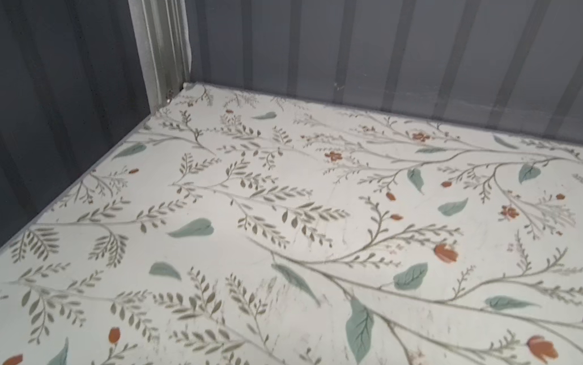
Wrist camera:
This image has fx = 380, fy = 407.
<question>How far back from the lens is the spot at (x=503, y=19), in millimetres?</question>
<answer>The depth is 388 mm.</answer>
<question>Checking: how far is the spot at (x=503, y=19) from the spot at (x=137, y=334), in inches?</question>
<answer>15.8 in or so.</answer>
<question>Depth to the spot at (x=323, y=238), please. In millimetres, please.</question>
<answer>The depth is 268 mm.</answer>
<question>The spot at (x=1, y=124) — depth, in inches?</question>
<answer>I'd estimate 11.5 in.</answer>
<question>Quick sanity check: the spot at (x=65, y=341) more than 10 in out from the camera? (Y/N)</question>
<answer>N</answer>
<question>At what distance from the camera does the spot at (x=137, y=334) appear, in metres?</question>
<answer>It's roughly 0.201 m from the lens.</answer>
